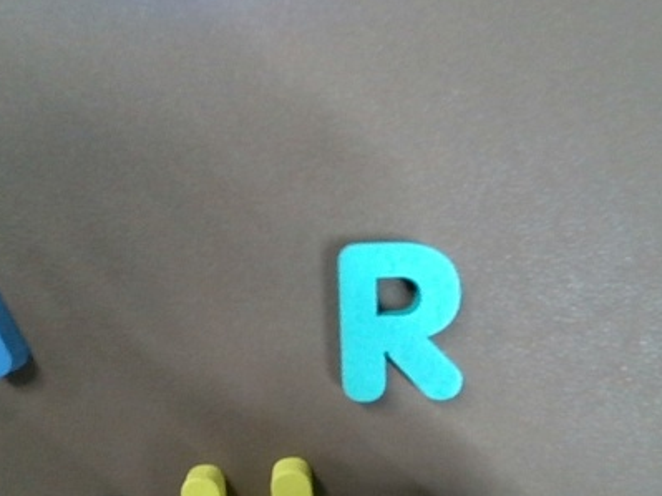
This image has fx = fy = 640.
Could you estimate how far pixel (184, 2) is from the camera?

5.5 inches

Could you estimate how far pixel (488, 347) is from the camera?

5.6 inches

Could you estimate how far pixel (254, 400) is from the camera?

5.7 inches

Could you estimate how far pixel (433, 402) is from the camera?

5.7 inches

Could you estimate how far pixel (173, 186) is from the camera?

5.6 inches

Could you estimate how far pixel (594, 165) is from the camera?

5.5 inches

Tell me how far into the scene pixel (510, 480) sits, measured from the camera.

5.7 inches

